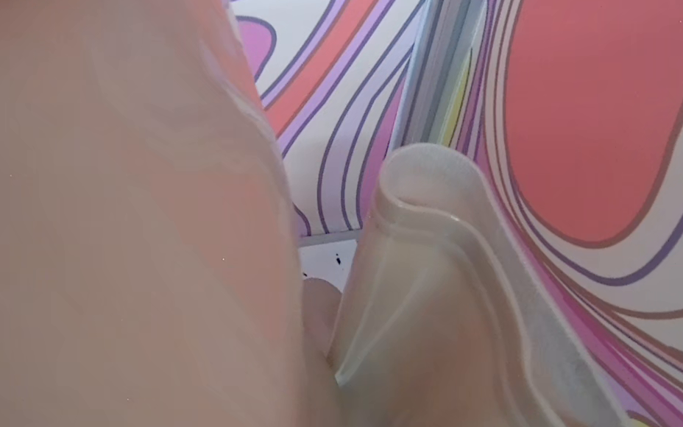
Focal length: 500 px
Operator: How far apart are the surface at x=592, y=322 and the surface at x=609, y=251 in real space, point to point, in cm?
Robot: 4.9 centimeters or so.
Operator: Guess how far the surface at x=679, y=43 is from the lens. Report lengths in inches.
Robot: Close to 11.1 inches.
